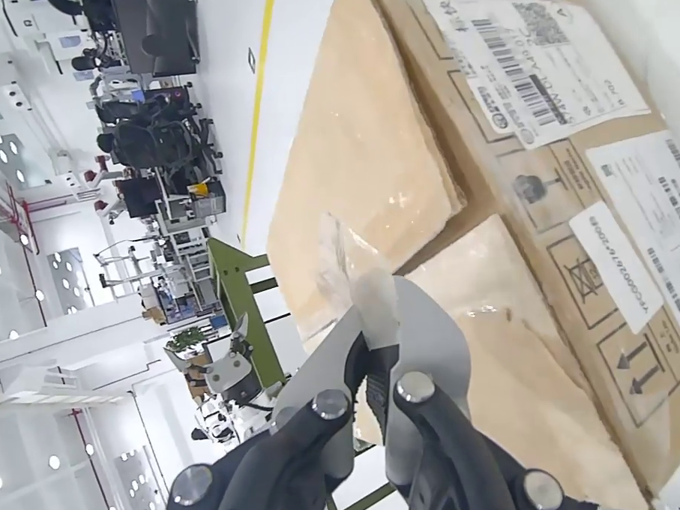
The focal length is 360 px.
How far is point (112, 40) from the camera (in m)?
2.96
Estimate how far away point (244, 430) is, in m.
0.57
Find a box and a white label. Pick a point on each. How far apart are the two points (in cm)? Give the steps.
Box: at (560, 145), depth ≈ 15.0 cm
White label: at (627, 280), depth ≈ 14.4 cm
Difference across the image ≈ 6.5 cm
Depth difference = 15.0 - 14.4 = 0.6 cm
Total distance = √(difference across the image² + depth difference²) = √(6.5² + 0.6²) = 6.5 cm
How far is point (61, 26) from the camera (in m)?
2.75
